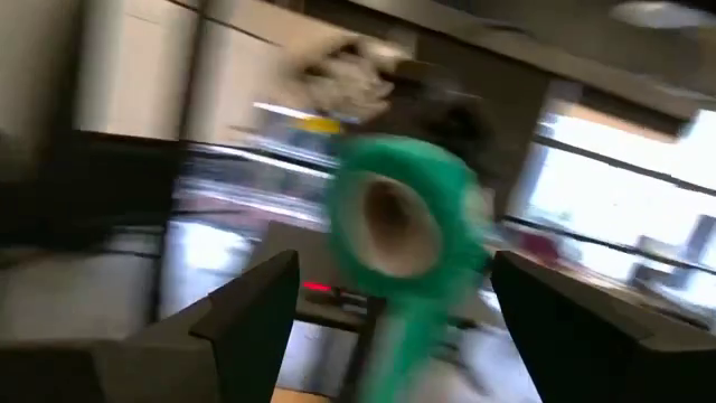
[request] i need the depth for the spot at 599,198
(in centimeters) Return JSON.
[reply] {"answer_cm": 353}
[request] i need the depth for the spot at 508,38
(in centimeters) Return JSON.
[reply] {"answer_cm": 320}
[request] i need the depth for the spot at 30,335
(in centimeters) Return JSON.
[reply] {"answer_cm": 170}
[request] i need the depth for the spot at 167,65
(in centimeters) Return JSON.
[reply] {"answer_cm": 251}
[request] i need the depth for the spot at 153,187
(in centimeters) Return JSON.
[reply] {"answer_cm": 275}
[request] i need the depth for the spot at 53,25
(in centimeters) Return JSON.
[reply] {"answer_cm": 222}
